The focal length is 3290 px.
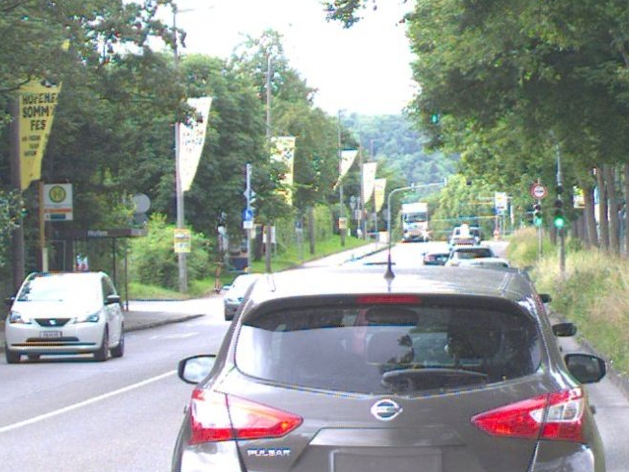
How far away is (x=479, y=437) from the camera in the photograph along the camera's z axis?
1249 centimetres

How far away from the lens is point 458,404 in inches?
493

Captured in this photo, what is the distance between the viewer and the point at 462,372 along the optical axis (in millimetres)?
12731

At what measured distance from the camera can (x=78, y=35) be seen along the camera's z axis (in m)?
68.1

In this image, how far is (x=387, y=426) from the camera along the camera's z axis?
40.9 feet

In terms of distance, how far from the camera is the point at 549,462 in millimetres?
12593

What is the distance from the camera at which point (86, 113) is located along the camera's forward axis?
3152 inches

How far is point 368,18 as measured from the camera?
166 ft
